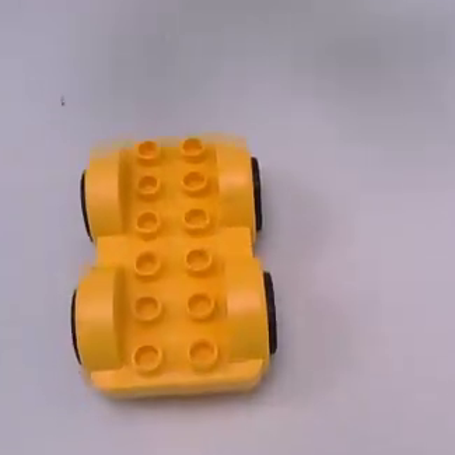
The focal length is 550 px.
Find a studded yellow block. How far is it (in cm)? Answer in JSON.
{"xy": [172, 307], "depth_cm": 17.0}
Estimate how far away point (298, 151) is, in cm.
22.7
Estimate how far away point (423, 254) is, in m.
0.204
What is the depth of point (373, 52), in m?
0.256
